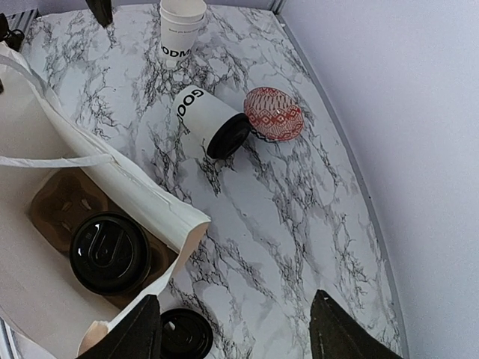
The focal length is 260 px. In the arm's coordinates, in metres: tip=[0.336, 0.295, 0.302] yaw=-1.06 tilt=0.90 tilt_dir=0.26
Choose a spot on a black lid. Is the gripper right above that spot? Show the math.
Black lid: pixel (110, 257)
Spot straight below the gripper: (175, 289)
Error right in the picture: about -0.076 m
Error up in the picture: about 0.029 m
Picture right, in the arm's axes = (cos(yaw), sin(yaw)) = (cos(-1.06), sin(-1.06)) = (0.489, -0.872)
Picture up, in the arm's axes = (-sin(yaw), cos(yaw)) = (0.872, 0.489)
Move = error right * picture right + error up * picture up = -0.076 * (0.489, -0.872) + 0.029 * (0.872, 0.489) = (-0.012, 0.080) m
Target = tip + move = (0.336, 0.295) + (-0.012, 0.080) = (0.324, 0.375) m
Length of the move = sqrt((-0.012)^2 + 0.080^2) = 0.081 m
Lined up (within 0.02 m)? 0.081 >= 0.02, so no
